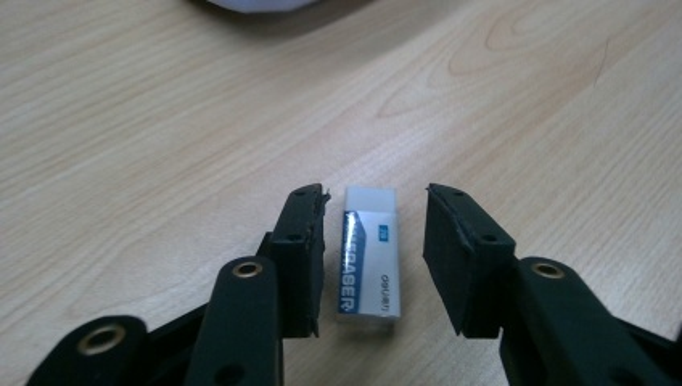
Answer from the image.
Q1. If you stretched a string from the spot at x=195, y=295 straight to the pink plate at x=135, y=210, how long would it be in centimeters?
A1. I can't answer that: there isn't a pink plate in the photo.

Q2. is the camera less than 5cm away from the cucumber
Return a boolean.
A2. I'd need a view that shows the cucumber, and this one doesn't.

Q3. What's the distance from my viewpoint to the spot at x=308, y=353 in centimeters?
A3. 10.2cm

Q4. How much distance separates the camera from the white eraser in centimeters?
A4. 11.0cm

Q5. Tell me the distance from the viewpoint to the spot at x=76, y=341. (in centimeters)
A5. 5.3cm

